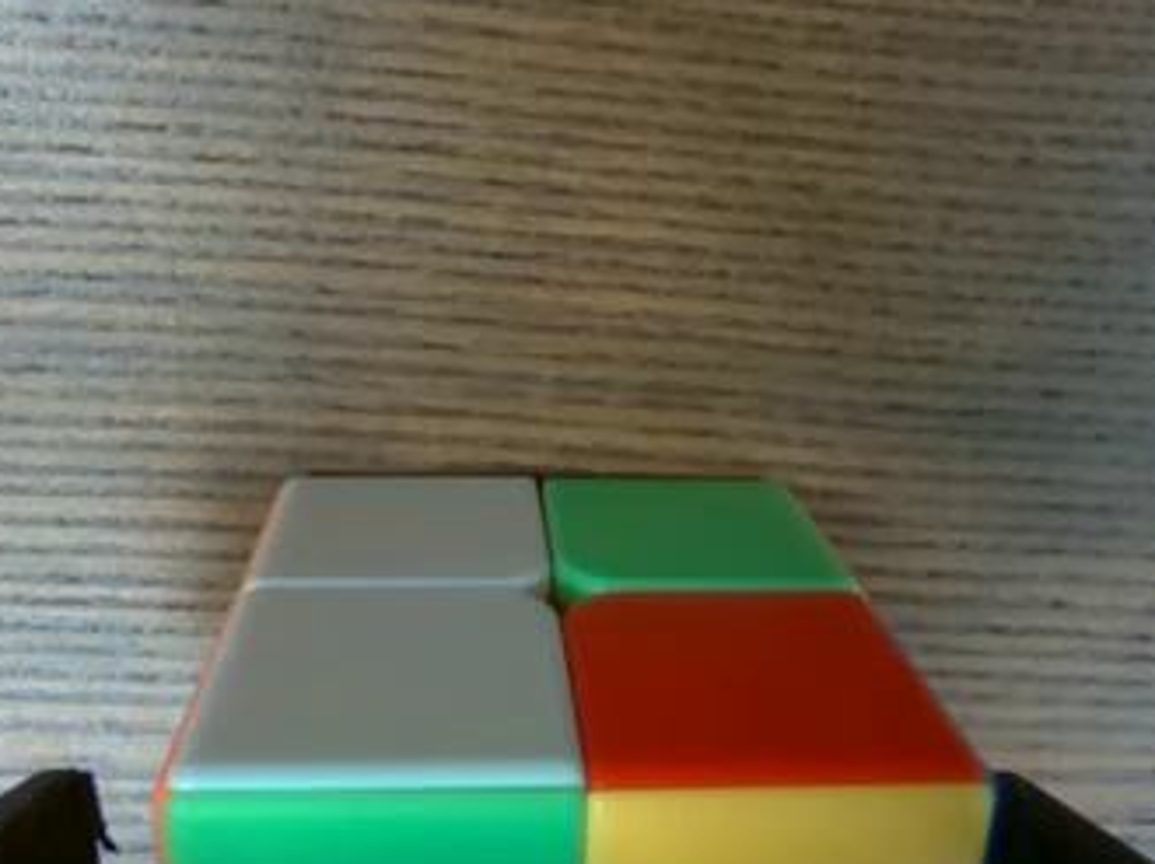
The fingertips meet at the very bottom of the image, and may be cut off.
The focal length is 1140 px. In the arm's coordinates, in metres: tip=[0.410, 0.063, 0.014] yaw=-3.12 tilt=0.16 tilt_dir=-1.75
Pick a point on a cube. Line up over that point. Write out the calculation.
Cube: at (649, 533)
Spot straight below the gripper: (522, 675)
Gap right in the picture ≈ 0.010 m
Gap up in the picture ≈ 0.023 m
Picture right, in the arm's axes = (cos(yaw), sin(yaw)) = (cos(-3.12), sin(-3.12)) = (-1.000, -0.022)
Picture up, in the arm's axes = (-sin(yaw), cos(yaw)) = (0.022, -1.000)
Move = gap right * picture right + gap up * picture up = 0.010 * (-1.000, -0.022) + 0.023 * (0.022, -1.000) = (-0.009, -0.023) m
New position = tip + move = (0.410, 0.063) + (-0.009, -0.023) = (0.401, 0.040) m
Distance to move = sqrt((-0.009)^2 + (-0.023)^2) = 0.025 m
Lined up before moving (within 0.02 m)? 0.025 >= 0.02, so no
